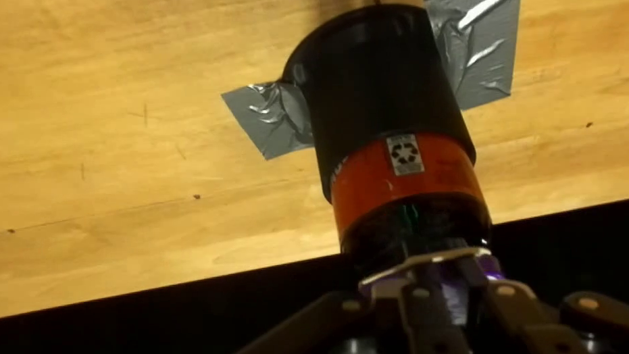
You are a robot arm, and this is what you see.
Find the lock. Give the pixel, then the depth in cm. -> not found
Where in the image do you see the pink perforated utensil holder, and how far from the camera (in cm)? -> not in frame
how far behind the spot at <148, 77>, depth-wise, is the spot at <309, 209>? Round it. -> ~14cm
